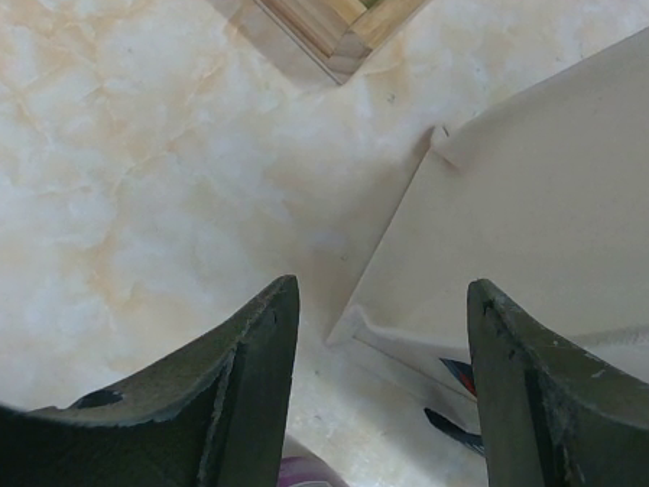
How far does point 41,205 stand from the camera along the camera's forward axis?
28.3cm

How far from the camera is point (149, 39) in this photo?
0.999ft

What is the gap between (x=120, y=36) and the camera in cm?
30.1

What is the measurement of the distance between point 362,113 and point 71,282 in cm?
17.8

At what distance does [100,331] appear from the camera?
28.3 centimetres

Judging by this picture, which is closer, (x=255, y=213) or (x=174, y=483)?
(x=174, y=483)

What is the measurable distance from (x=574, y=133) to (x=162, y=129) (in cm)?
20.5

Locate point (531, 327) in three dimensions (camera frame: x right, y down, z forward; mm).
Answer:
(39, 16, 105)

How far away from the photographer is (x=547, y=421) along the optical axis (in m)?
0.076

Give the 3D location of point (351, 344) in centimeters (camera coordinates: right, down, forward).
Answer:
(1.6, 5.5, 31.0)

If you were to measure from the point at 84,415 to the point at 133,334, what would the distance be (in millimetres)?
231

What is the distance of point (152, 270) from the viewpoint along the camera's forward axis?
29.2cm

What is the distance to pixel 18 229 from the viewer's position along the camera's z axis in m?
0.280

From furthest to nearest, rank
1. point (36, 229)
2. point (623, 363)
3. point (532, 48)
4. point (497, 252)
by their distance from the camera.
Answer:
1. point (532, 48)
2. point (36, 229)
3. point (497, 252)
4. point (623, 363)

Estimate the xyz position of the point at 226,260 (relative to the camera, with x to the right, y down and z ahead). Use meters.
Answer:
(-0.050, 0.009, 0.302)

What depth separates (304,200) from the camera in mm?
315

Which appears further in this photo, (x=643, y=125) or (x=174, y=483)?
(x=643, y=125)

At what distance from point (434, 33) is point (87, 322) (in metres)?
0.258

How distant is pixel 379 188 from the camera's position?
327 millimetres

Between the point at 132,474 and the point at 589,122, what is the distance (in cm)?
18.5

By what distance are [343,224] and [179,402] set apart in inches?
9.75

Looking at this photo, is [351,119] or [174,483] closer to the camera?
[174,483]

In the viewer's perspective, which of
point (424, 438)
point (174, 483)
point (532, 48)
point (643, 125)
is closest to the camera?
point (174, 483)
